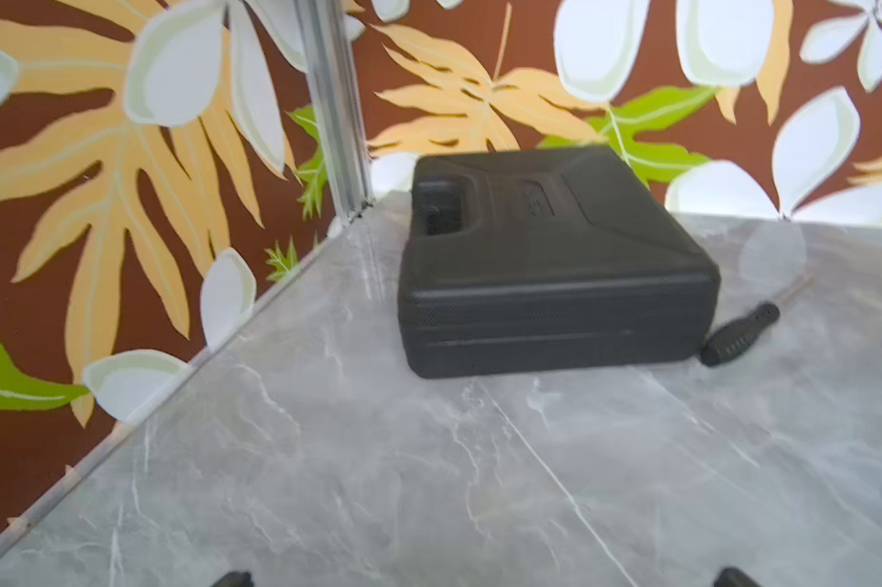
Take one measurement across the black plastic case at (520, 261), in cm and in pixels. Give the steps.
Real size ≈ 17.4 cm
Edge pixels: (401, 269), (701, 249)
Size in pixels = √((701 − 401)² + (269 − 249)²) = 301 px
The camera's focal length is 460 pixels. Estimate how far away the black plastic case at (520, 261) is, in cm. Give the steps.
Distance from the camera = focal length × real size ÷ size in pixels = 460 × 17.4 ÷ 301 = 26.6 cm
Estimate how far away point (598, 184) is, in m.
0.351
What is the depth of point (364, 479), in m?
0.238
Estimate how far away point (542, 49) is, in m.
0.447
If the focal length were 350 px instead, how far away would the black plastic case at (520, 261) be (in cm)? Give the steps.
Distance from the camera = focal length × real size ÷ size in pixels = 350 × 17.4 ÷ 301 = 20.2 cm
